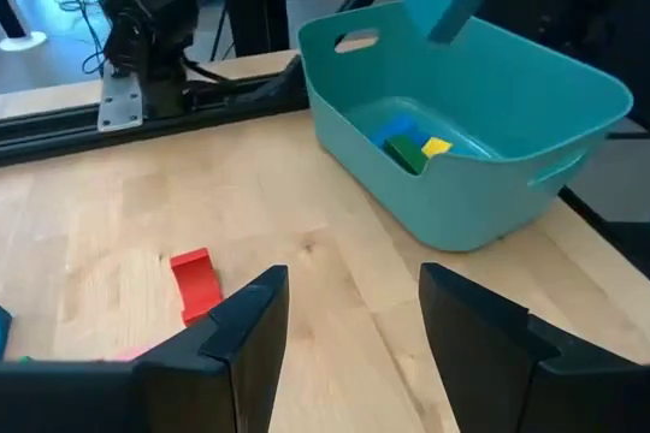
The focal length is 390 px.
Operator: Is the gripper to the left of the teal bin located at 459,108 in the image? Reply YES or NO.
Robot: YES.
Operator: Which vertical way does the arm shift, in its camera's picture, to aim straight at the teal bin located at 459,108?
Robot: Up.
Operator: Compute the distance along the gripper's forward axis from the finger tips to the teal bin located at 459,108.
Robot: 14.9 inches.
